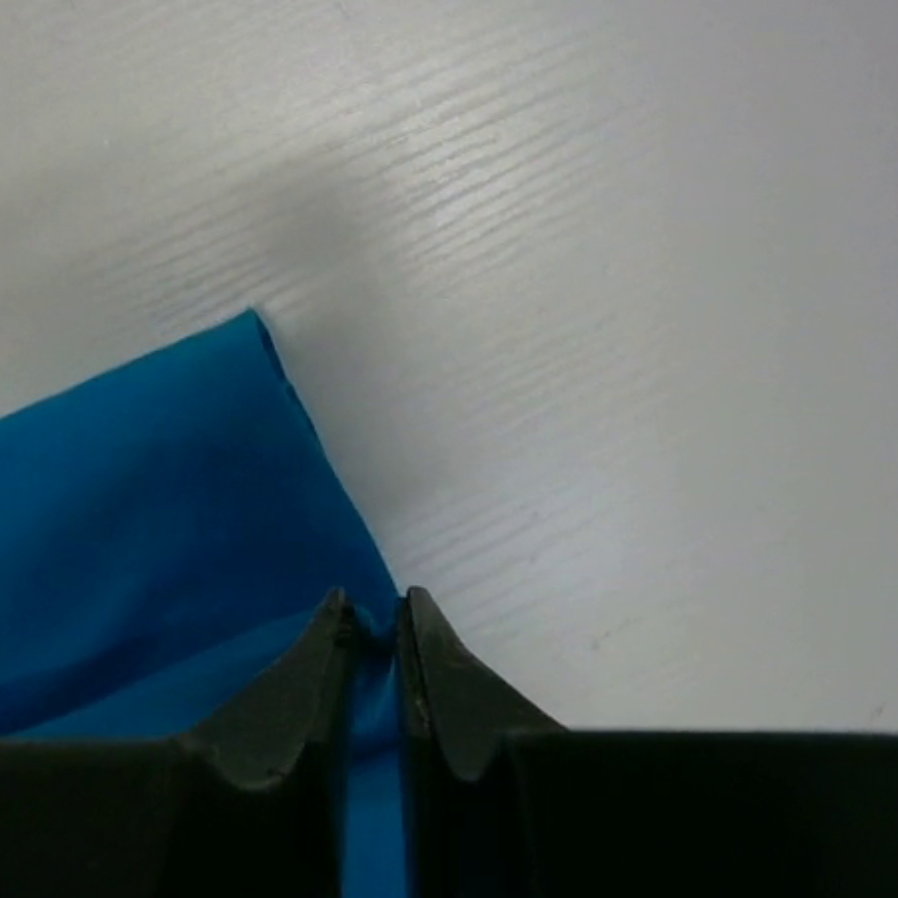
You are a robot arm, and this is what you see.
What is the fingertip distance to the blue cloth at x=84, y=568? Close to 2.7 inches.
